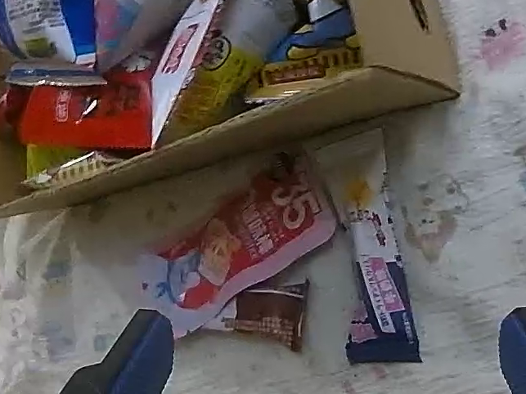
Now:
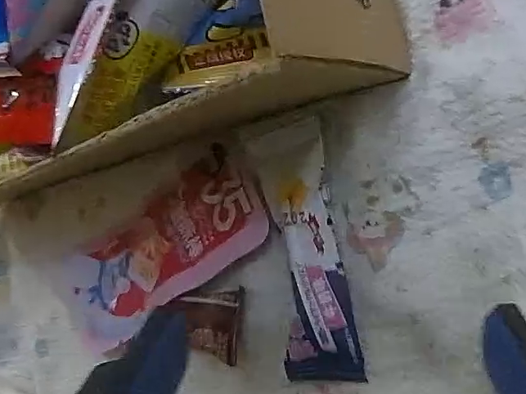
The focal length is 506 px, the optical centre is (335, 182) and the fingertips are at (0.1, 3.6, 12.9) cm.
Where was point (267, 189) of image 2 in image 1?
[335, 191]
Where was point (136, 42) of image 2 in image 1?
[228, 57]
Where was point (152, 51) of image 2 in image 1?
[241, 66]
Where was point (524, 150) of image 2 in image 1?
out of view
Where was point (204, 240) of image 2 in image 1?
[274, 238]
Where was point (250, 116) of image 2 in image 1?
[322, 126]
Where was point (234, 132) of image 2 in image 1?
[300, 143]
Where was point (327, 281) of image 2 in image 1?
[388, 271]
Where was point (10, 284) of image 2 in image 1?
[70, 283]
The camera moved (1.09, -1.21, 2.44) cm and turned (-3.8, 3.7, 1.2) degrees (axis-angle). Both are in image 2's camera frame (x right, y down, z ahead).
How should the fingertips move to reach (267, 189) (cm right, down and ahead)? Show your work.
Same point in image 1: (335, 191)
Lens distortion: small
Corrected for the turn = (335, 191) rotated by (3.8, -3.7, -1.2) degrees = (302, 158)
Disparity in x = 302 − 267 = 35 px
Pixels from centre = 302 − 335 = -33 px
Depth = (focal length × move right − pixels from centre × move ahead) ÷ disparity = (506 × 1.09 − (-33) × 2.44) ÷ 35 = (551.54 − (-80.52)) ÷ 35 = 632.06 ÷ 35 = 18.1 cm
Right of the camera = (x − centre x) × depth ÷ focal length = (267 − 335) × 18.1 ÷ 506 = -2.4 cm
Down from the camera = (y − centre y) × depth ÷ focal length = (189 − 182) × 18.1 ÷ 506 = 0.3 cm
From the fingertips = (right, down, depth) − fingertips = (-2.4, 0.3, 18.1) − (0.1, 3.6, 12.9) = (-2.5, -3.3, 5.2) cm
Between the fingers? no
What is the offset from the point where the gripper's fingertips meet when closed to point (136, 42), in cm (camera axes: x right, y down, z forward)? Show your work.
Same point in image 1: (228, 57)
Lens distortion: too large to triangulate
Estimated depth ≈ 13.9 cm
Right of the camera ≈ -6.0 cm
Down from the camera ≈ -4.2 cm
From the fingertips = (right, down, depth) − fingertips = (-6.0, -4.2, 13.9) − (0.1, 3.6, 12.9) = (-6.1, -7.8, 1.0) cm
Between the fingers? no
